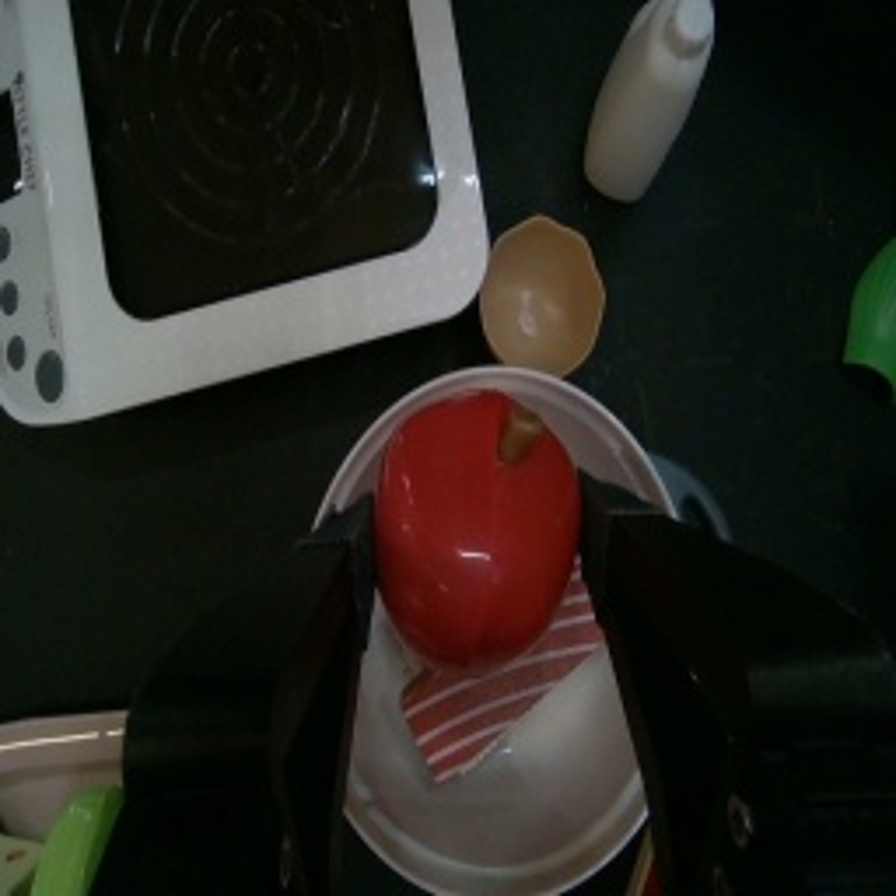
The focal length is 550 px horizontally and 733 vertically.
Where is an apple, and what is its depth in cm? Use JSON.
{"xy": [477, 502], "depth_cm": 11.9}
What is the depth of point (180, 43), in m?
0.197
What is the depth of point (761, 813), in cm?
7.2
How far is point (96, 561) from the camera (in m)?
0.202
